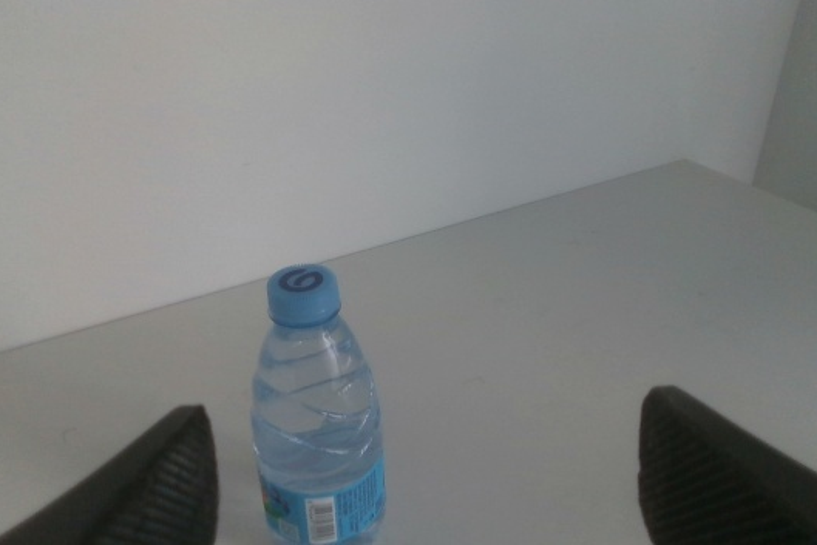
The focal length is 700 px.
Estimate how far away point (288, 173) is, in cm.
60.0
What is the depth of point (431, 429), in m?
0.460
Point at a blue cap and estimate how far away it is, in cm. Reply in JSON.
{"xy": [303, 287], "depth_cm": 31.2}
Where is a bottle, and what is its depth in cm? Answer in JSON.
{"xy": [315, 406], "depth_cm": 32.3}
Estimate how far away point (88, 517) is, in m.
0.082
